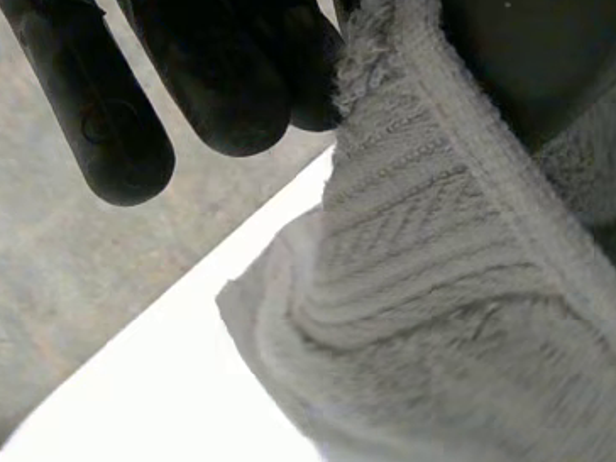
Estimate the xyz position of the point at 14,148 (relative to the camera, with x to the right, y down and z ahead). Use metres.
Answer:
(-0.256, -0.073, 0.582)

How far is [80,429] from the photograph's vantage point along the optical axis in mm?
499

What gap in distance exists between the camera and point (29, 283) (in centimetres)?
60.8

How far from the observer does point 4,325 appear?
610mm

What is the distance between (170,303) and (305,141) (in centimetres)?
19.8

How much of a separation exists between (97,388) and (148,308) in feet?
0.323

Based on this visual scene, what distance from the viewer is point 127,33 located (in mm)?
582

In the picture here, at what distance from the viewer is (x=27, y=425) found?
59.6 centimetres

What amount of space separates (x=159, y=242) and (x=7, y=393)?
19.4cm

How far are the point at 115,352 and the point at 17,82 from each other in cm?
25.1

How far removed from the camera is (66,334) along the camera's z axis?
62.4 centimetres

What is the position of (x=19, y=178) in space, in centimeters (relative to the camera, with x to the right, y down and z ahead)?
(-25.4, -4.7, 58.8)

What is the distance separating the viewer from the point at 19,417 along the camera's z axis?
0.624 m

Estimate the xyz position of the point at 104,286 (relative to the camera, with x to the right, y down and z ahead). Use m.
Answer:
(-0.188, 0.051, 0.623)

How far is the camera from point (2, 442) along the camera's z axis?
62.6 centimetres

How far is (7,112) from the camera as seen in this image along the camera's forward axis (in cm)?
57.4
